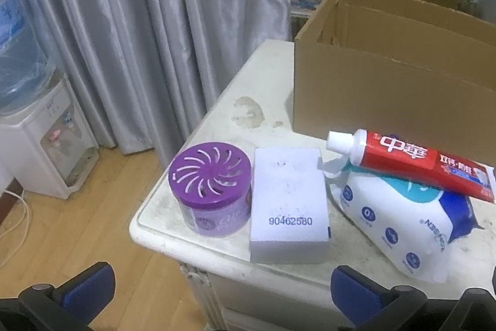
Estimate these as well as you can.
(1) After the wrist spins the camera half a turn around its viewing axis, where would the purple air-freshener jar be relative to the blue-and-white wipes pack: left or right?
a: left
b: right
Solution: b
(2) Which object has less sideways clearance from the picture's right border, the red toothpaste tube or the purple air-freshener jar?
a: the red toothpaste tube
b: the purple air-freshener jar
Solution: a
